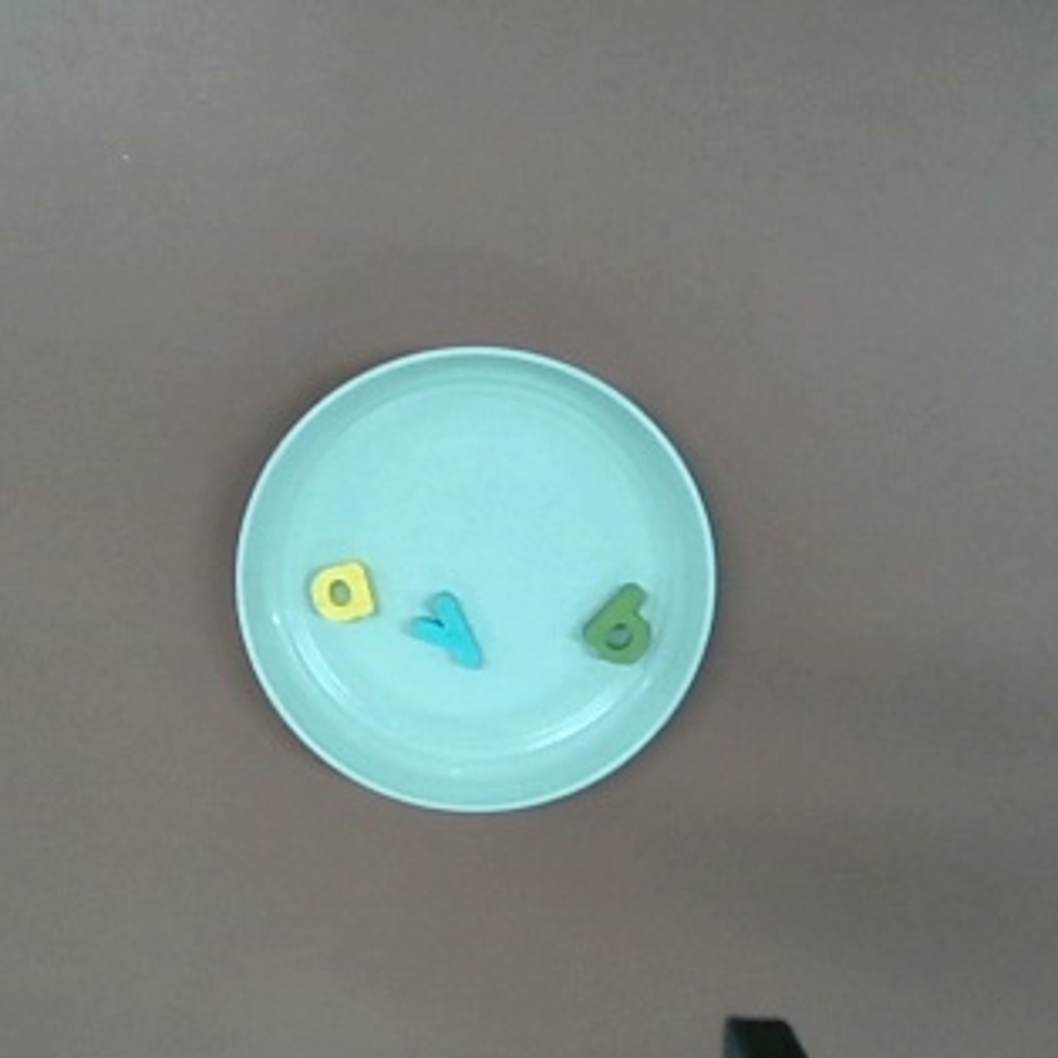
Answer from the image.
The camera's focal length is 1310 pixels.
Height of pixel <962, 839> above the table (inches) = 0.0
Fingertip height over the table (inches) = 15.9
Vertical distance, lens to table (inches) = 21.7
